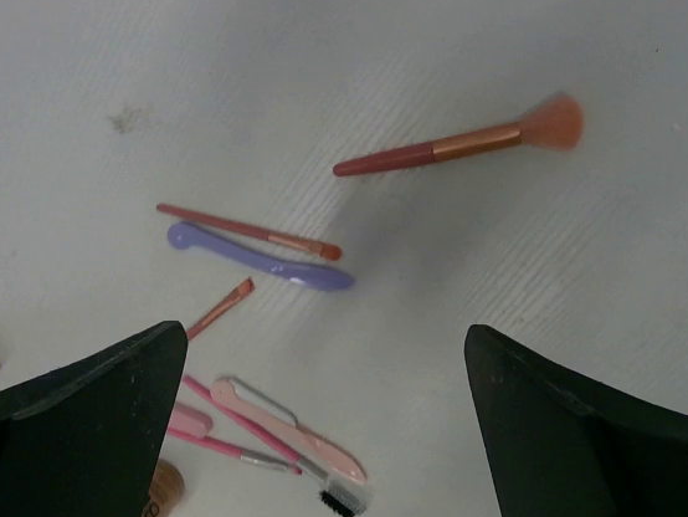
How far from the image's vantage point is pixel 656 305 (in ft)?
0.77

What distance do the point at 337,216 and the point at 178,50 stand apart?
0.388ft

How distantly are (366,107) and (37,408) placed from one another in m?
0.20

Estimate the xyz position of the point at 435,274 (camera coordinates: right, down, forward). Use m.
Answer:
(0.047, 0.008, 0.251)

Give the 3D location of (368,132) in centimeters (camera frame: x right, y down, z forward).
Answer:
(1.2, -6.2, 24.4)

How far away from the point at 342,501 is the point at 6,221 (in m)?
0.26

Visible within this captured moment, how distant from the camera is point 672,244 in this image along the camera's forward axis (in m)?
0.23

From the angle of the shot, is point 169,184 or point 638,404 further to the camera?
point 169,184

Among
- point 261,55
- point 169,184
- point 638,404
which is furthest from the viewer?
point 169,184

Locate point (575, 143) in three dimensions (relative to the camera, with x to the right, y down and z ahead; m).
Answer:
(0.108, -0.054, 0.228)

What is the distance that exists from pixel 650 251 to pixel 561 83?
90 mm

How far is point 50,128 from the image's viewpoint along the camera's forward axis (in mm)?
272

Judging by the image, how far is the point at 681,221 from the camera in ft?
0.75

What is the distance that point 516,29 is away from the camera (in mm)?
224

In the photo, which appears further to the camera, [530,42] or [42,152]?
[42,152]

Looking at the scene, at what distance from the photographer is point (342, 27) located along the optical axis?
237mm

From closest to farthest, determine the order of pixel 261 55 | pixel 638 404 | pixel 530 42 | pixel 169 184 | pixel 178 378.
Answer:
pixel 638 404, pixel 178 378, pixel 530 42, pixel 261 55, pixel 169 184

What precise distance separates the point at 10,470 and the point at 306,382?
0.21m

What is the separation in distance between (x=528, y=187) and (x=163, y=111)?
19.2 cm

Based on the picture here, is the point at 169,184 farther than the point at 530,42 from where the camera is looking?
Yes

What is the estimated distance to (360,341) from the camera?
0.870 feet

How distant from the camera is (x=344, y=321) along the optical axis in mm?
264

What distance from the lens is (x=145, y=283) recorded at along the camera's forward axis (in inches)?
11.04
